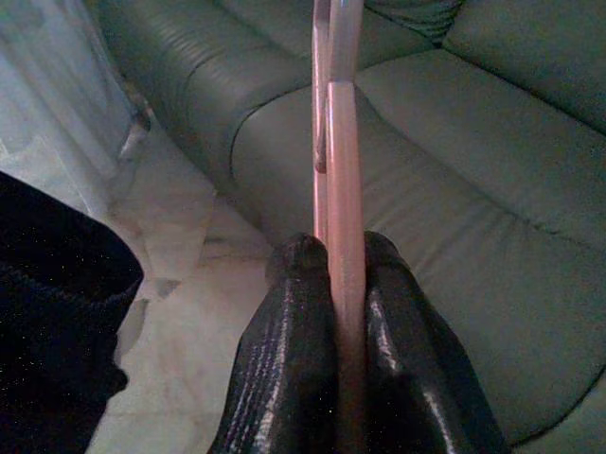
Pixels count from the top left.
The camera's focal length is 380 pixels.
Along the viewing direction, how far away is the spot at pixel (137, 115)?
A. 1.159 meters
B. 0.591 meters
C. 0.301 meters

A

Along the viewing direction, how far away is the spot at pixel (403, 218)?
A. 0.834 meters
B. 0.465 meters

B

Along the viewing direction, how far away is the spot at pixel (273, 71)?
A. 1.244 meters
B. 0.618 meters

B

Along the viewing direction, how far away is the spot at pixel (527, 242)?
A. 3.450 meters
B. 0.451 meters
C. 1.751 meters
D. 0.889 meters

B

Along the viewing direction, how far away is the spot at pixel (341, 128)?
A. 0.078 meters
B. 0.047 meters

A

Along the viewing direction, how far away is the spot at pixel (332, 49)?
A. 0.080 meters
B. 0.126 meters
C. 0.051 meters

A

